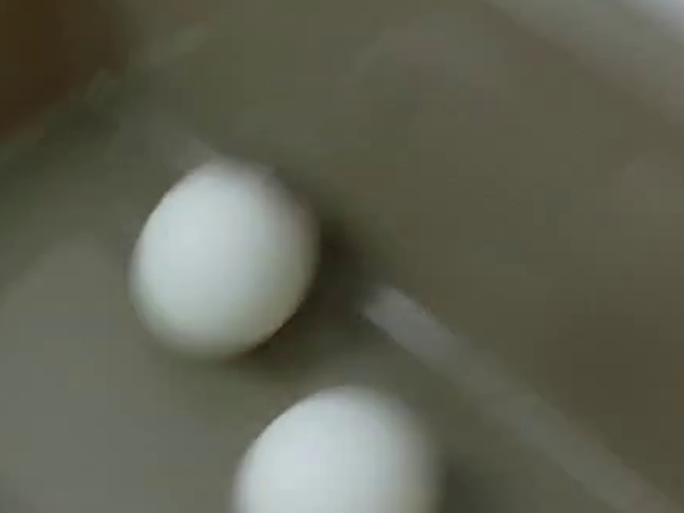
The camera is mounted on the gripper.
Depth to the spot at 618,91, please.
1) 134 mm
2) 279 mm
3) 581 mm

2

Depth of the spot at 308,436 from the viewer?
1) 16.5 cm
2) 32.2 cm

2

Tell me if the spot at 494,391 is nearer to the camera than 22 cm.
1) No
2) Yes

1

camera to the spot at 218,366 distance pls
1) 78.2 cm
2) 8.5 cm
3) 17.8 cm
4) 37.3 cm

4

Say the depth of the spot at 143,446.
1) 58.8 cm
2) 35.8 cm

2

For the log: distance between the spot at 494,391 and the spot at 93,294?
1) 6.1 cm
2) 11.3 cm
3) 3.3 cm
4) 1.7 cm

2

